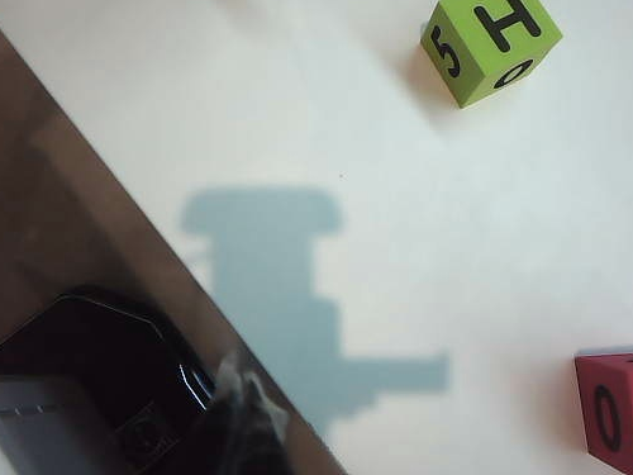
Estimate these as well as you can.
Scanning this image left to right, as in English, would you reach the green block near column 488, row 34 before or after the centre? Answer in JSON. -> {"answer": "after"}
Which side of the frame should the arm head for if it wants to avoid the green block near column 488, row 34: right or left? Answer in JSON. -> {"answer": "left"}
